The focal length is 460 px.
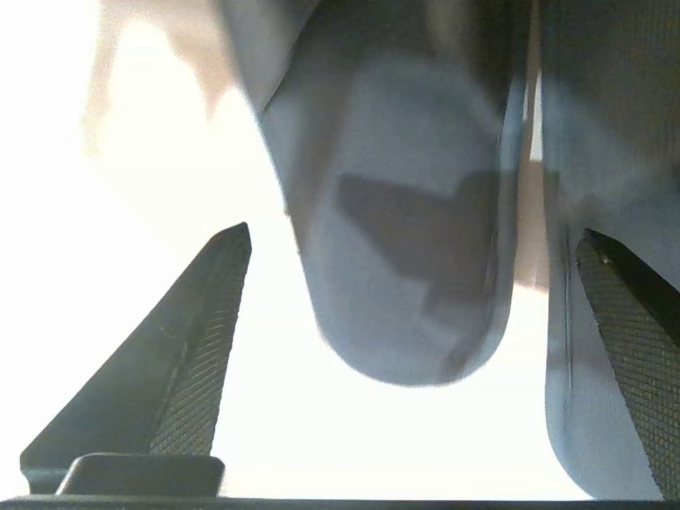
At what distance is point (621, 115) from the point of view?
136mm

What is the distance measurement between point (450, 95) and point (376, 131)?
0.086 feet

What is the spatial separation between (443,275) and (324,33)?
0.089 metres

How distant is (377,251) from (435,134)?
0.045 metres

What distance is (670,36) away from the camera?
0.122 meters

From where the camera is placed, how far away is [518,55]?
5.39 inches

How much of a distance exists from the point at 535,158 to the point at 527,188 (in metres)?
0.011

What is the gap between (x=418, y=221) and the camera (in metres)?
0.157

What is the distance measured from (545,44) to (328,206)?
0.289 ft

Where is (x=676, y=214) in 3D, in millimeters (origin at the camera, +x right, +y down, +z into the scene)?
(111, -14, 140)

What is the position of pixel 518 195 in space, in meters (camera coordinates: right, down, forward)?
(0.062, -0.021, 0.154)

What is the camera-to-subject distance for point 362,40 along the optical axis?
0.463 ft

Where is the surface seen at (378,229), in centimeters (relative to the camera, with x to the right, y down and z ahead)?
(1.4, -0.9, 16.0)

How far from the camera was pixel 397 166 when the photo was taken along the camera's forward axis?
0.502 feet

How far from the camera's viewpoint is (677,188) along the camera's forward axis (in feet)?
0.448

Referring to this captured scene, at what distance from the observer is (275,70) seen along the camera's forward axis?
0.157 m

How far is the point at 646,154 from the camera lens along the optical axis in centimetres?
13.7

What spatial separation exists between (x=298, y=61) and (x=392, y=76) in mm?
32
